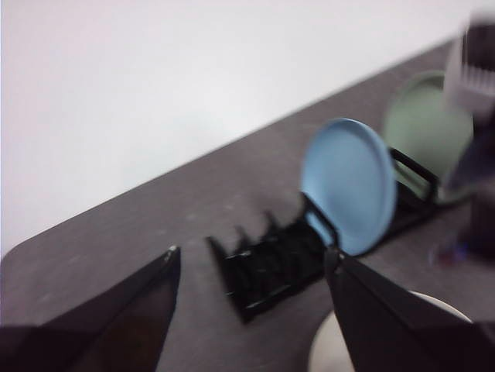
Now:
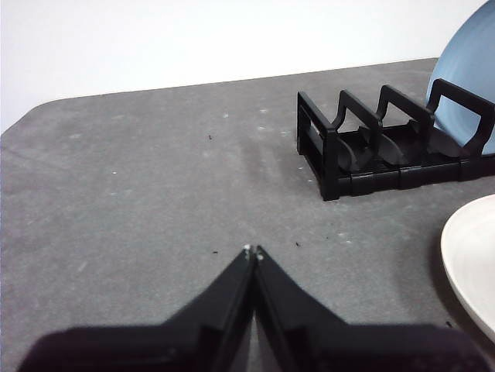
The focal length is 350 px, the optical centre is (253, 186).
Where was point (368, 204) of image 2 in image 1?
[273, 318]
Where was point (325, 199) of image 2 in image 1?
[244, 322]
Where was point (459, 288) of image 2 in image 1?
out of view
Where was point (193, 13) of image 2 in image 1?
[103, 142]
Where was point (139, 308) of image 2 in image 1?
out of view
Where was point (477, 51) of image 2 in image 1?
[323, 162]
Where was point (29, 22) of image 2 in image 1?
out of view
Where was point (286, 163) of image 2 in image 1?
[214, 285]
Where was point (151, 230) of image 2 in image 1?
out of view
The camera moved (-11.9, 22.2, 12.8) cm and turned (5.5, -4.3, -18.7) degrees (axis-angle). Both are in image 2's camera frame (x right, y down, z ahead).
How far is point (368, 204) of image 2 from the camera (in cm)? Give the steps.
In image 1: (273, 318)
Lens distortion: small
Without the rotation = (273, 318) rotated by (-5.5, 4.3, 18.7) degrees = (249, 362)
Shift in y = 362 − 204 = 158 px
Pixels from centre = 362 − 186 = 176 px
Depth = (focal length × move down − pixels from centre × move ahead) / shift = (350 × 22.2 − 176 × 12.8) / 158 = (7770 − 2252.8) / 158 = 5517.2 / 158 = 34.9 cm
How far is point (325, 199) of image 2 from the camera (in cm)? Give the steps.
In image 1: (244, 322)
Lens distortion: small
Without the rotation = (244, 322) rotated by (-5.5, 4.3, 18.7) degrees = (220, 355)
Shift in y = 355 − 199 = 156 px
Pixels from centre = 355 − 186 = 169 px
Depth = (focal length × move down − pixels from centre × move ahead) / shift = (350 × 22.2 − 169 × 12.8) / 156 = (7770 − 2163.2) / 156 = 5606.8 / 156 = 35.9 cm
